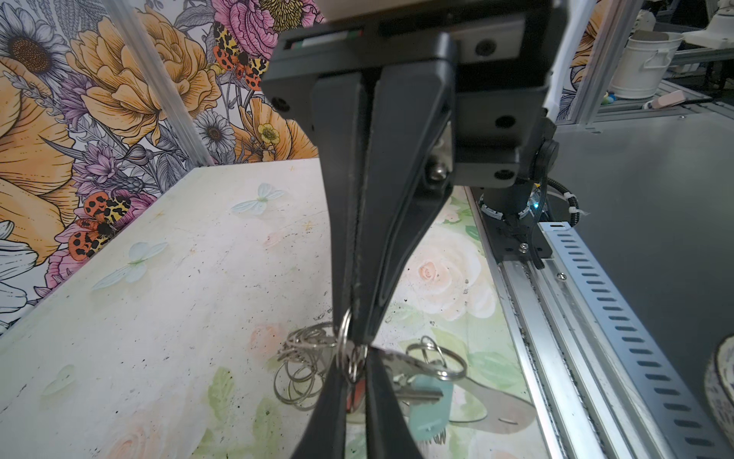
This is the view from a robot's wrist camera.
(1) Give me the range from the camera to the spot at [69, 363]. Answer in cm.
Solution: 33.4
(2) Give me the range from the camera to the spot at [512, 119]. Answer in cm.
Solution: 9.4
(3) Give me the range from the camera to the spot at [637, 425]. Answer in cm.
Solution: 21.3
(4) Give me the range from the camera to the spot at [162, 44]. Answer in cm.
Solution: 63.2
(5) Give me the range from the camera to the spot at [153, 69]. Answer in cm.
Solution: 65.2
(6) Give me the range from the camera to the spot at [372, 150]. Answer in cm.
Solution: 7.6
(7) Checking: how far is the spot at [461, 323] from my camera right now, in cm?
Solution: 29.6
